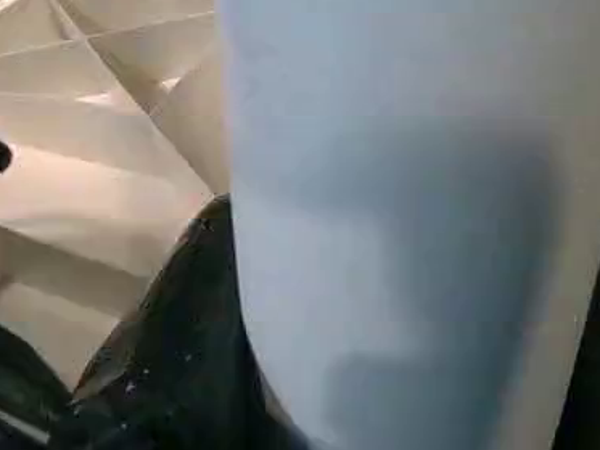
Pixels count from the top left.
Relative to the camera, is pixel (44,169) nearer than pixel (570,269)?
1. Yes 2. No
2
Camera-to-pixel (576,429) range?
1. 19 cm 2. 12 cm 3. 7 cm
3
In this picture, how far from the camera is pixel (414,386)?
1. 10 cm 2. 6 cm
2
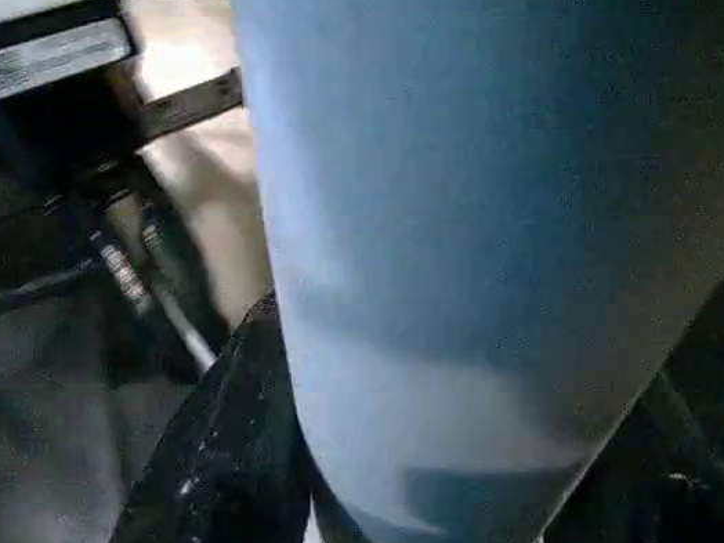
Relative to the camera, is pixel (46,290) nearer than pixel (127,267)?
1. No 2. Yes
1
Camera-to-pixel (107,510) range?
1. 16 cm 2. 11 cm 3. 33 cm 4. 23 cm
1
In this picture, how far from the camera is pixel (7,315)?
1. 47 cm 2. 14 cm 3. 31 cm 4. 21 cm
4
